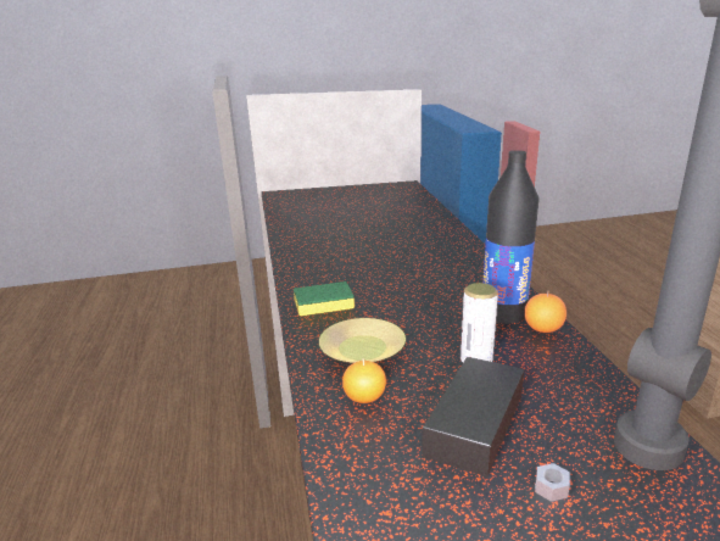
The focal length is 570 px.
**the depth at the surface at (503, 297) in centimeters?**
~103.5 centimeters

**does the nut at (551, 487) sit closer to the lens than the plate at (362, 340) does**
yes

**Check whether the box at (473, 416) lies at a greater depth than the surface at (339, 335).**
no

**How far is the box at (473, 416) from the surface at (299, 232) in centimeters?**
~91.2 centimeters

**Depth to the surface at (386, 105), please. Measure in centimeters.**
~186.5 centimeters

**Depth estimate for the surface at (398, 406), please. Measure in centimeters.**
~84.3 centimeters

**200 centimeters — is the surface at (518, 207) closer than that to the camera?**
yes

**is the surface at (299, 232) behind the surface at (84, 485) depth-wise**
no

